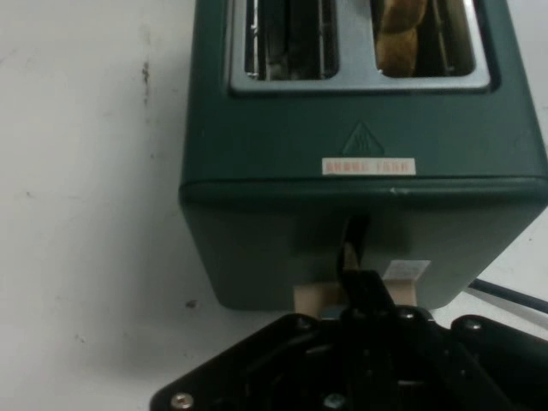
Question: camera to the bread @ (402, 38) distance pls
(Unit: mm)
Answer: The bread @ (402, 38) sits about 202 mm away.

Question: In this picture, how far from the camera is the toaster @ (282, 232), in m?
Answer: Close to 0.193 m.

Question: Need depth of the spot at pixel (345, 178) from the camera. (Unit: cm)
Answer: I'd say 17.3 cm.

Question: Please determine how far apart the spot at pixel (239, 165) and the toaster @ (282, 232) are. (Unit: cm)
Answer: ~3.3 cm

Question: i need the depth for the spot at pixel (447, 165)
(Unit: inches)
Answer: The spot at pixel (447, 165) sits about 6.8 in away.

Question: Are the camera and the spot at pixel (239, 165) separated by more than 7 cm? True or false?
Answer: True.

